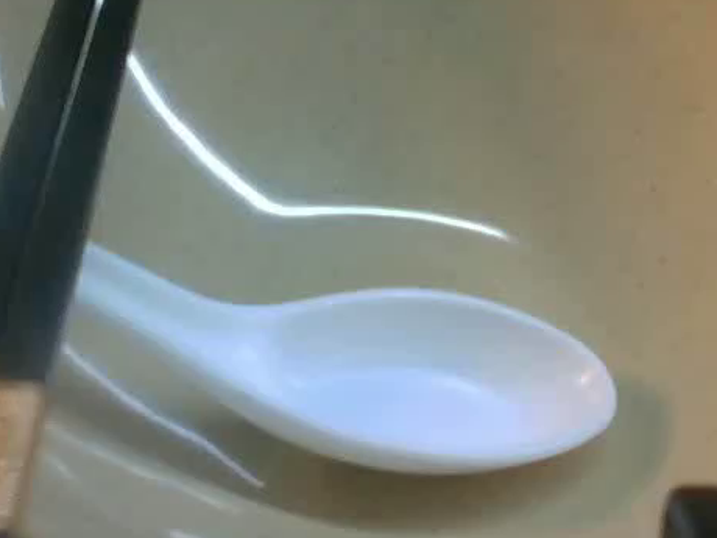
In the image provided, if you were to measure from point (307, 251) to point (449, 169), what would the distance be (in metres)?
0.037

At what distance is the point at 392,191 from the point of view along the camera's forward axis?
0.296 m

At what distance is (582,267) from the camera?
28.6cm

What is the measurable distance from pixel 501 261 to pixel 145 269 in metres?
0.073

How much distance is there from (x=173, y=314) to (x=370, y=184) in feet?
0.214

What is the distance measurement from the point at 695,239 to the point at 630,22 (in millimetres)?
47

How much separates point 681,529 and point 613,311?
0.169m

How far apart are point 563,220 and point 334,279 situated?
1.95 inches

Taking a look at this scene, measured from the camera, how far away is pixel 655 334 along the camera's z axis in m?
0.273

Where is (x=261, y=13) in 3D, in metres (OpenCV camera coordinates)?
(-0.020, -0.053, 0.290)

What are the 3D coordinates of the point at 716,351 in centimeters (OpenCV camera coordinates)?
(6.6, 1.5, 26.4)

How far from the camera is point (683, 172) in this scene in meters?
0.284

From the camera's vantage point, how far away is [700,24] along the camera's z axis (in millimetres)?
283

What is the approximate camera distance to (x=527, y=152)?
296 millimetres

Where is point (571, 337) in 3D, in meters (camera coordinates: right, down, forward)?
(0.039, 0.013, 0.263)

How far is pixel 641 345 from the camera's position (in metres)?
0.273

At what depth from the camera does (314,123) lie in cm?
29.5

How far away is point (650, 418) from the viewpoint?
0.260 m
